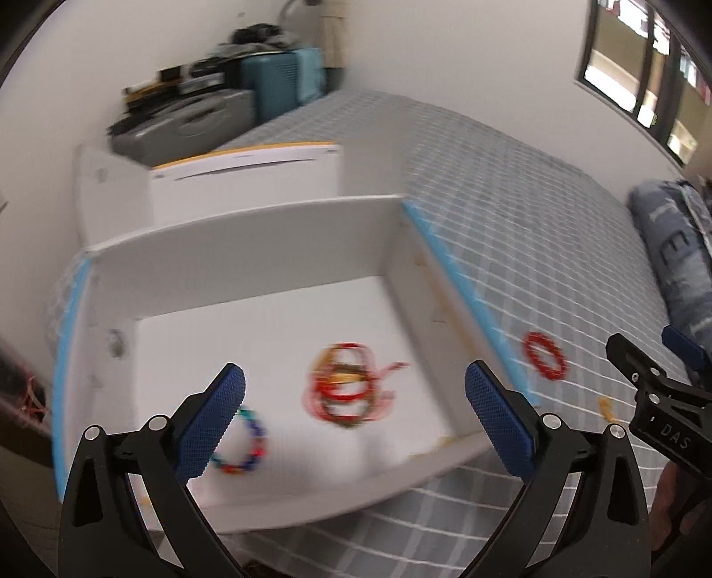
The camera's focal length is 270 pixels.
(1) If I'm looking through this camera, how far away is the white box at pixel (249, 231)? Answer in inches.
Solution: 9.4 inches
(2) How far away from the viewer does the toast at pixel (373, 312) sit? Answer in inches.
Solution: not in the image
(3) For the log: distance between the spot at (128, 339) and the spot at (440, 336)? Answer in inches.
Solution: 13.2 inches
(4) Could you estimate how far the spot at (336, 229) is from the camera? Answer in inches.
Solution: 10.7 inches
